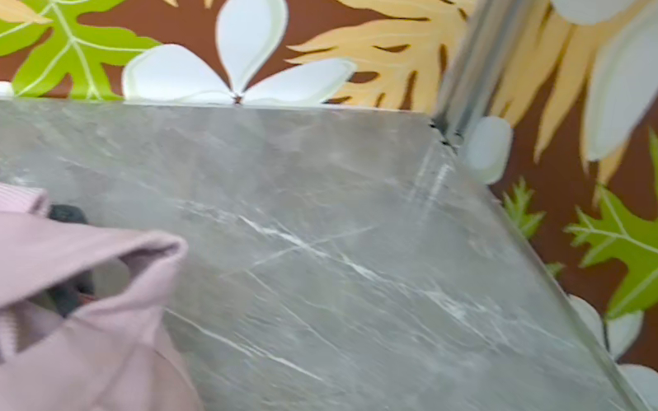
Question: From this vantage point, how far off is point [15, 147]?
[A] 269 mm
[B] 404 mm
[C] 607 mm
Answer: B

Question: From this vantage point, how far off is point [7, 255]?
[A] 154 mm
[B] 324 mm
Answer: A

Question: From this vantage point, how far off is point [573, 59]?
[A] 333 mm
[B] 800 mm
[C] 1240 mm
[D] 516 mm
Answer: D

